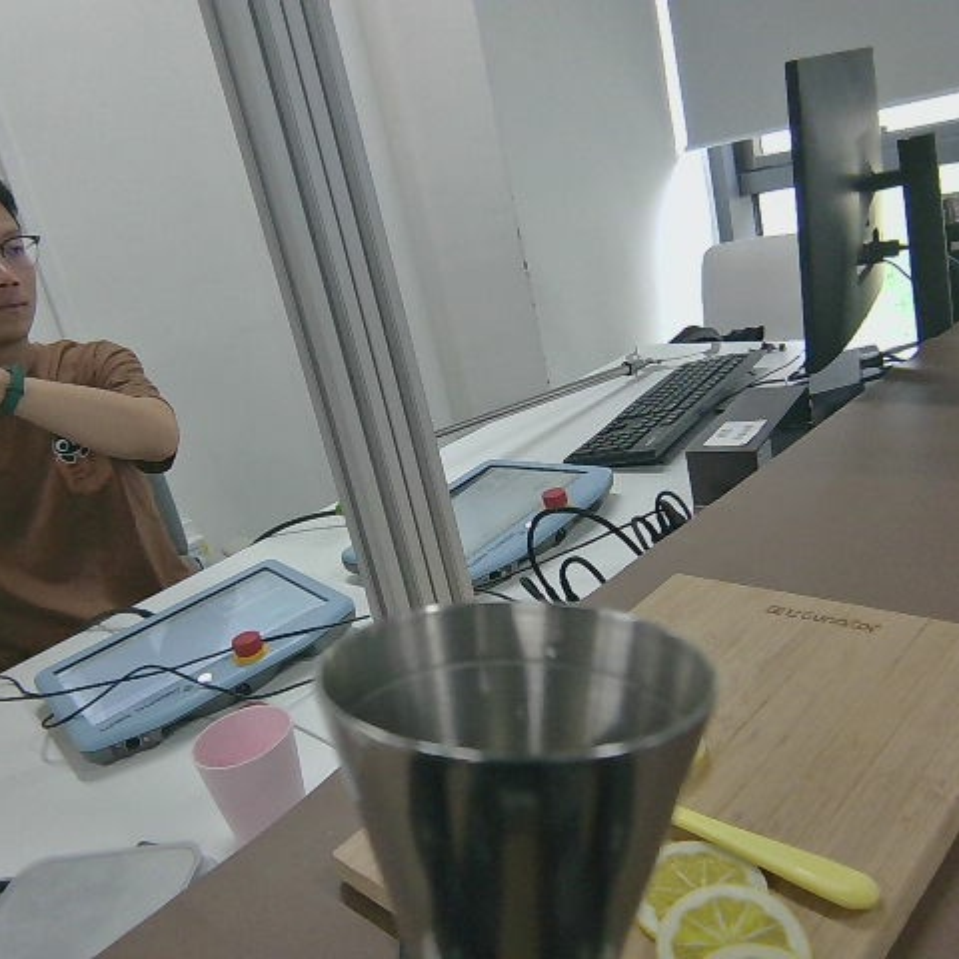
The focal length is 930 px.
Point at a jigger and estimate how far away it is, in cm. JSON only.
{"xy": [486, 850], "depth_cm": 19.3}
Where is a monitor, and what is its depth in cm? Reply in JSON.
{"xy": [842, 174], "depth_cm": 103.5}
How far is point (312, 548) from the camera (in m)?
1.22
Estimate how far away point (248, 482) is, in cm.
272.2
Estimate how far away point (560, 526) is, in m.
1.03
